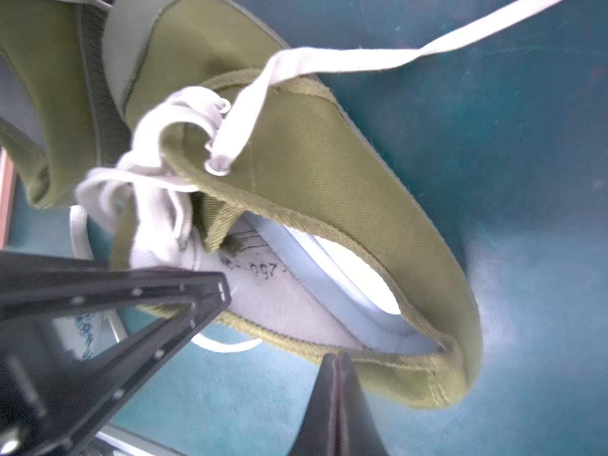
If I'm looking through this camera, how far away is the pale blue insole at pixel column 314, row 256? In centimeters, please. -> ~15.1cm.
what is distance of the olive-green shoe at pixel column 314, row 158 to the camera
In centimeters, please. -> ~10.5cm.
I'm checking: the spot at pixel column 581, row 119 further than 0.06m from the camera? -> Yes.
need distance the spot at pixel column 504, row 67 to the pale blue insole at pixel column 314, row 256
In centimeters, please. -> ~13.2cm.
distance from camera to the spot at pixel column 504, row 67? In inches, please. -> ~4.5in.
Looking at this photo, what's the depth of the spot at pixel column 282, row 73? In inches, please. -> ~4.2in.
